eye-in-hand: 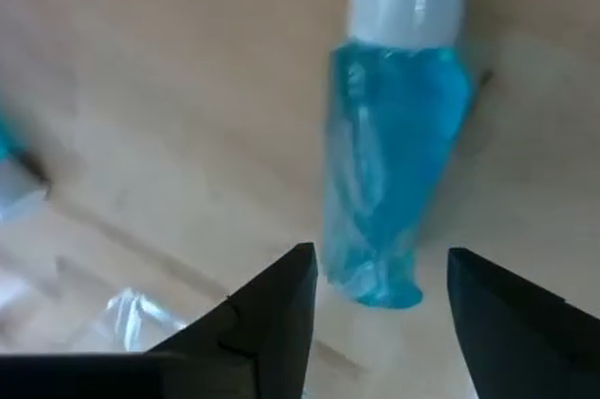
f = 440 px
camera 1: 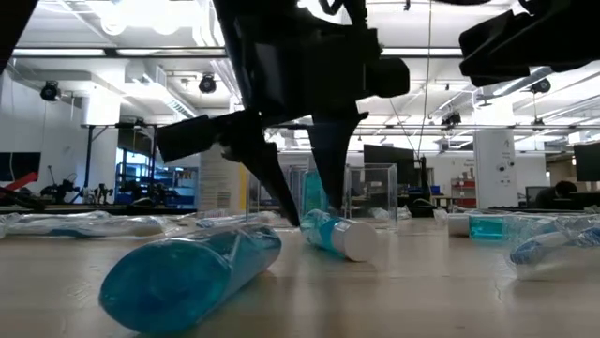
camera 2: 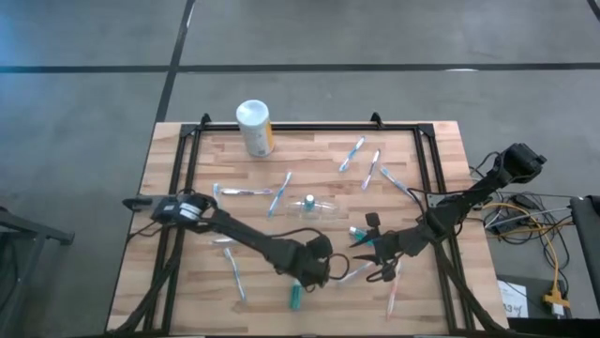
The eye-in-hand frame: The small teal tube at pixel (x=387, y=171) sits 0.096 m from the camera.
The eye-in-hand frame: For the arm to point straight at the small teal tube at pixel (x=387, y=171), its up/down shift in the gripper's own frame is 0.026 m up.
